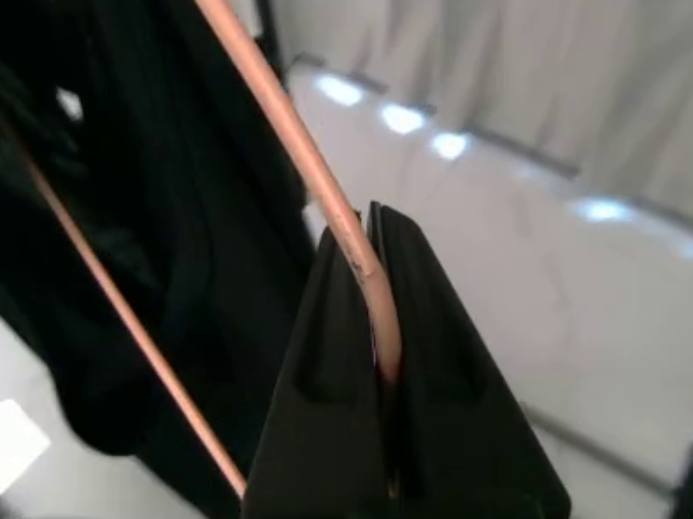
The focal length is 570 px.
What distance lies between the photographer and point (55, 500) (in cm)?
105.5

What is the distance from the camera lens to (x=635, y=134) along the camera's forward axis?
1213 millimetres

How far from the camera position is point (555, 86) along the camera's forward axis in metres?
1.310

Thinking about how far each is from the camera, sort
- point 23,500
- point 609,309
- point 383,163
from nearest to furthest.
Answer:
point 23,500 < point 609,309 < point 383,163

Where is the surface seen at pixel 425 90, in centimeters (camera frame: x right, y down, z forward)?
(20.5, -44.1, 148.3)

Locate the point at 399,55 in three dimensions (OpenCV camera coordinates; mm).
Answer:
(134, -522, 1448)

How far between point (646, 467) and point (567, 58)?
0.835 metres

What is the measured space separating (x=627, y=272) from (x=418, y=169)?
1.761ft

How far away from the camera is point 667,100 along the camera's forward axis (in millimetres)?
1149

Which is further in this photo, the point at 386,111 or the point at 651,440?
the point at 386,111

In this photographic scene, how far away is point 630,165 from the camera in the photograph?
126.8 centimetres

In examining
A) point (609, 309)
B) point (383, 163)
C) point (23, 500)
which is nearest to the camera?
point (23, 500)

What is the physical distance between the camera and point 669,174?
126.0 centimetres

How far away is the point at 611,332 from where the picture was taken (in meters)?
1.202

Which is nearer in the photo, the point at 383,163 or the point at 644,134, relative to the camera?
the point at 644,134

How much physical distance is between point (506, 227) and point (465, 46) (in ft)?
1.418

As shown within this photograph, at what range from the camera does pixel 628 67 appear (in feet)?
3.663

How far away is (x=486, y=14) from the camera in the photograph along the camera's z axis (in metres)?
1.265

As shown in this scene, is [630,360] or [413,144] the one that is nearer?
[630,360]

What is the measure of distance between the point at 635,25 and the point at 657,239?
0.491 meters

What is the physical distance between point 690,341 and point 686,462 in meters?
0.249

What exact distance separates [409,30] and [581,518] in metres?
1.102

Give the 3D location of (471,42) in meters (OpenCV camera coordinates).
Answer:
(0.288, -0.503, 1.319)
